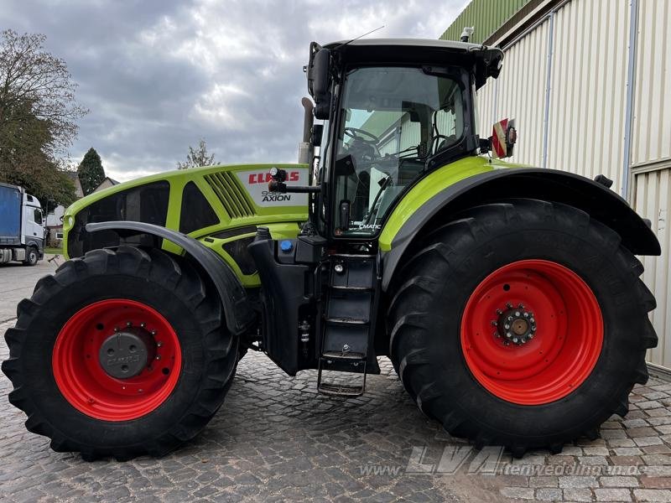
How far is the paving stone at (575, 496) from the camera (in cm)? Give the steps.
Edge pixels: (562, 495), (591, 495)
Actual size ≈ 14.4 cm
Size in the image = 591 − 562 = 29 px
Focal length ≈ 490 px
Depth = focal length × actual size ÷ size in the image = 490 × 14.4 ÷ 29 = 243.3 cm
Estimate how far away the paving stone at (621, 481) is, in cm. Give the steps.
Edge pixels: (598, 482), (638, 482)
Actual size ≈ 20.7 cm
Size in the image = 638 − 598 = 40 px
Depth = focal length × actual size ÷ size in the image = 490 × 20.7 ÷ 40 = 253.6 cm
